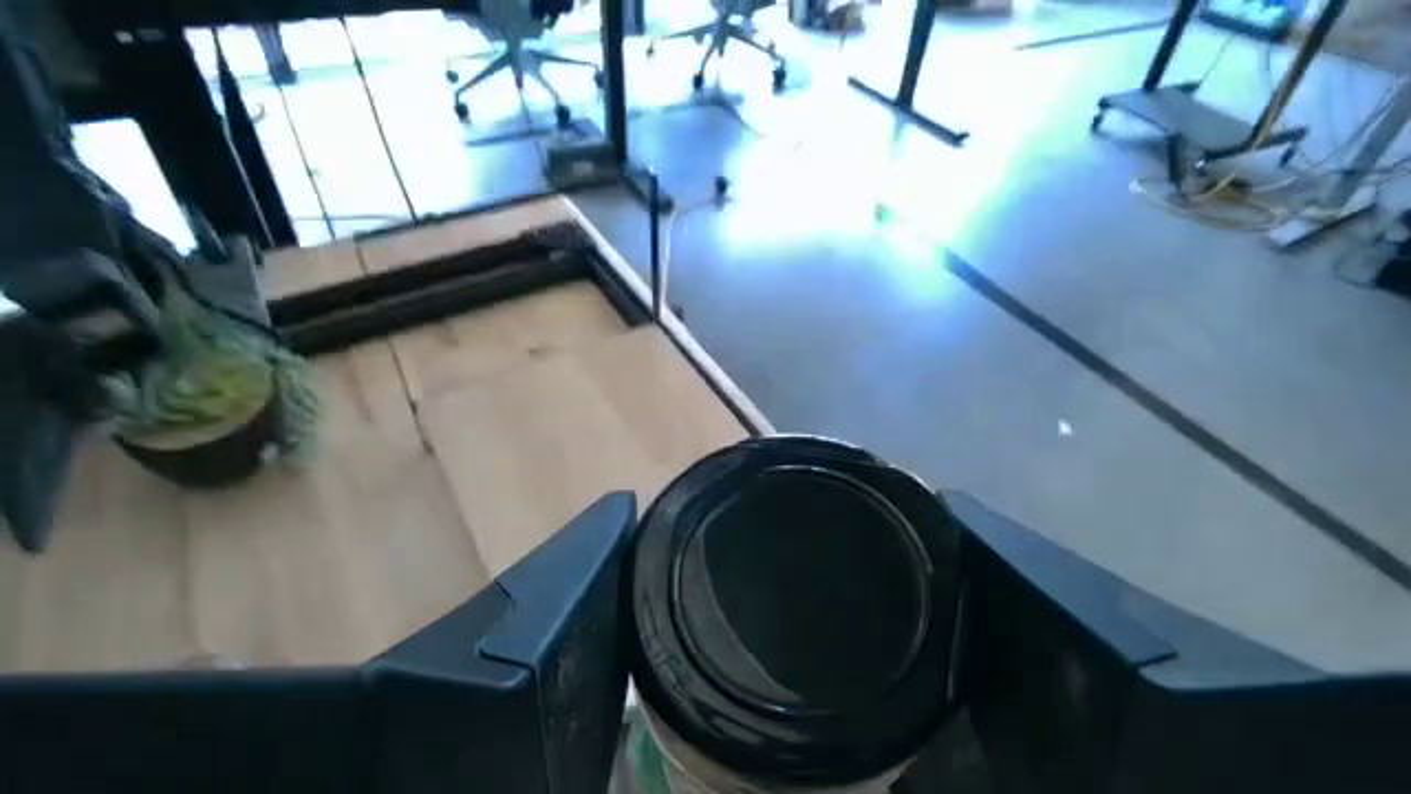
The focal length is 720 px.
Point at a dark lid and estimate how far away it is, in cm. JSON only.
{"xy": [660, 660], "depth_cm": 8.4}
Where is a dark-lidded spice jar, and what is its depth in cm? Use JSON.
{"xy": [799, 578], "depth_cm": 8.9}
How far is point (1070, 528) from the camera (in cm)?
151.7
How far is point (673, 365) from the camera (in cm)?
55.7
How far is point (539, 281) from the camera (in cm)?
69.0
